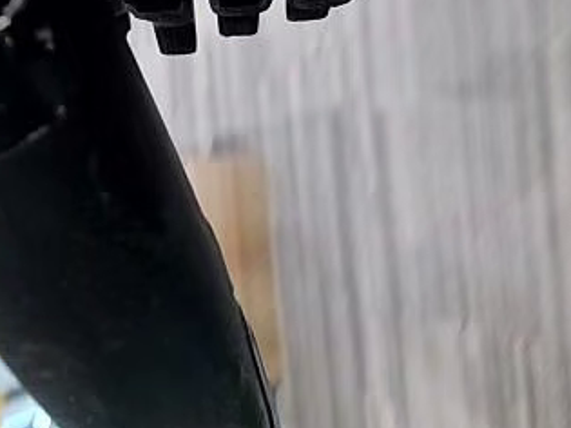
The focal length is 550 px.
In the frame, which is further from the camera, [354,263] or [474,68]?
[354,263]

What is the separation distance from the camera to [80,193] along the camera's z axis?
61mm

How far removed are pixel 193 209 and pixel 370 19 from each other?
0.91m

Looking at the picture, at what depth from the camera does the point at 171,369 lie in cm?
8.1

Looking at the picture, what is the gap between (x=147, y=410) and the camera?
0.271 feet

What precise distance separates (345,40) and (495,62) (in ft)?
0.93

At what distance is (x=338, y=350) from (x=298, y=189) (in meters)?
0.32

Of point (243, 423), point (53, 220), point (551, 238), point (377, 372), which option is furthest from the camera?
point (377, 372)

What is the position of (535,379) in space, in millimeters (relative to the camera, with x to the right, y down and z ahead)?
(313, 210, 791)

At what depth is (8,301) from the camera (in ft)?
0.22

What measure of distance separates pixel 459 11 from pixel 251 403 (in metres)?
0.80

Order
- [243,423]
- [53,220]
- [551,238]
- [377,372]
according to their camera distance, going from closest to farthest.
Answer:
[53,220], [243,423], [551,238], [377,372]

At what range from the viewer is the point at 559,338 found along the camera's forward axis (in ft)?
2.49

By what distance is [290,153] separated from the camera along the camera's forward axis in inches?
44.61

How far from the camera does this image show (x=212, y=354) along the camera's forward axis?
0.09 m

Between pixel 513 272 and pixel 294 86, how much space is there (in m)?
0.53

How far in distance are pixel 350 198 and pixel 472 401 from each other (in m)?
0.36

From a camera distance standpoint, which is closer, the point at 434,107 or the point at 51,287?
the point at 51,287

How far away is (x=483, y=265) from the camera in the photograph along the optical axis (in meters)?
0.83

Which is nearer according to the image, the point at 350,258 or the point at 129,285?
the point at 129,285

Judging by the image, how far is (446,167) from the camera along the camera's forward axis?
847mm

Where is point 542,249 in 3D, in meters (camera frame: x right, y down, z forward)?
(0.312, 0.041, 0.756)

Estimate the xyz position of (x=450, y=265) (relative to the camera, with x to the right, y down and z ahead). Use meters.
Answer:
(0.235, 0.073, 0.867)
